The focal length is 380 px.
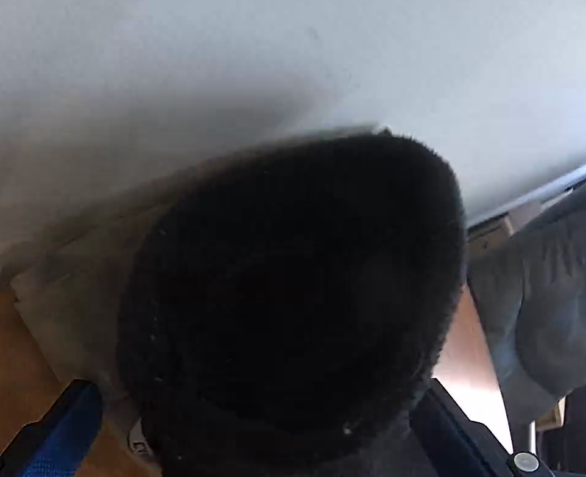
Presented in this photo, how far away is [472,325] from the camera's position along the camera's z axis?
435 millimetres

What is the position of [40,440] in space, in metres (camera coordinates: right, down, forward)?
(-0.060, 0.047, 0.064)

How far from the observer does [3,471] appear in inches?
1.99

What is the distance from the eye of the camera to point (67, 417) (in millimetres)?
77

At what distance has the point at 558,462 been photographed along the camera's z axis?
1.067m

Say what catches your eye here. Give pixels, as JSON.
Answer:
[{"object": "cream cloth", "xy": [62, 301]}, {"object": "white wall", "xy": [214, 27]}]

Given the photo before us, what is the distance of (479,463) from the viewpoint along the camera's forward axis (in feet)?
0.219

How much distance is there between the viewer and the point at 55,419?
7.4cm

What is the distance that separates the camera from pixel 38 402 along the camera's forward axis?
0.105 meters

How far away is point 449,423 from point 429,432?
1.1cm

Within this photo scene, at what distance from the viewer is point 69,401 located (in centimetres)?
8.3

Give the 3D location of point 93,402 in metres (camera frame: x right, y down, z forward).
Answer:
(-0.059, 0.048, 0.092)
